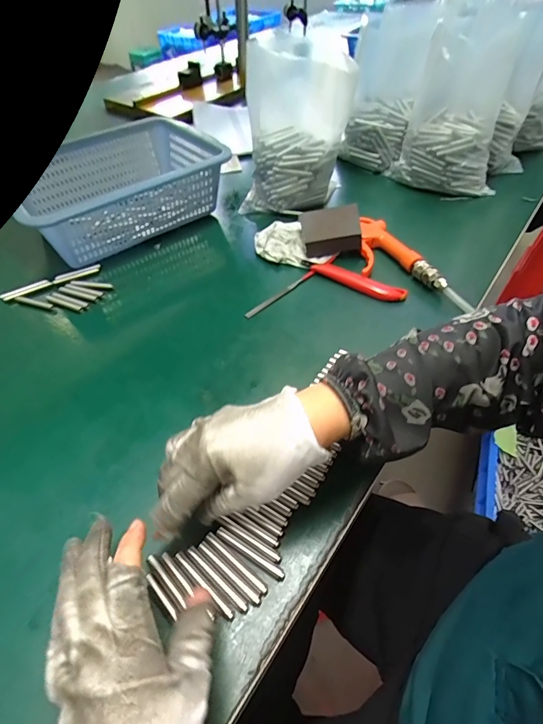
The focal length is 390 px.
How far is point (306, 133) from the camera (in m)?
0.52
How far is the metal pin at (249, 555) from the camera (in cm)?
28.7
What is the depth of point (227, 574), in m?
0.28
